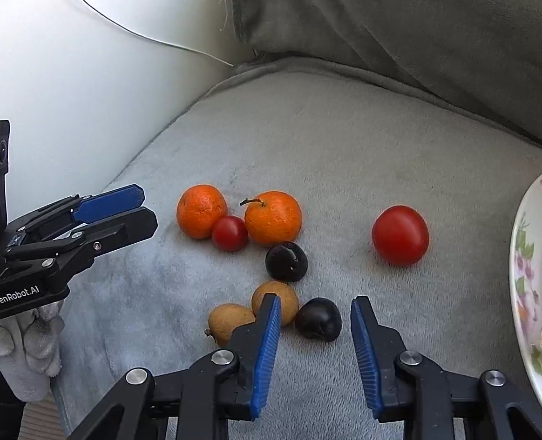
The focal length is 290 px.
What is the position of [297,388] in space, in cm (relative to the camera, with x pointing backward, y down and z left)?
(-12.8, 8.6, -1.1)

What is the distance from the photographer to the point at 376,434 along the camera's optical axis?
101 mm

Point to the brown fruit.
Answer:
[287, 298]

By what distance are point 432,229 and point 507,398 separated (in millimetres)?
122

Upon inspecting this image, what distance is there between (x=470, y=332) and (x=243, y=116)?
28.7cm

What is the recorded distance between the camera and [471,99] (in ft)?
0.61

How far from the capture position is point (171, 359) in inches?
6.35

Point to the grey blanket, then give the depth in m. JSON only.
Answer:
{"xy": [357, 133], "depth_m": 0.224}

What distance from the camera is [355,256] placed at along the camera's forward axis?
16.2cm

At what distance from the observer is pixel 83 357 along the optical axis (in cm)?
18.5

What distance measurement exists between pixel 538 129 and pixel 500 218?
3.91 inches

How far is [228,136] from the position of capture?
286 millimetres

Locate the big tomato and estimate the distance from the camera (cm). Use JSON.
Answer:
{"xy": [400, 236], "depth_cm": 13.5}

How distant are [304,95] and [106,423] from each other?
1.009 ft

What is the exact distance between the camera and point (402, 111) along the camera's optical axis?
222 millimetres

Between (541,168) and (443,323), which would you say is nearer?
(443,323)

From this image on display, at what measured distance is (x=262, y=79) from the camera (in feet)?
1.11

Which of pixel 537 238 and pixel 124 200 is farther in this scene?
pixel 124 200

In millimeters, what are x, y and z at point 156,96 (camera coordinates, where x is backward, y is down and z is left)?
(-341, -166, 159)
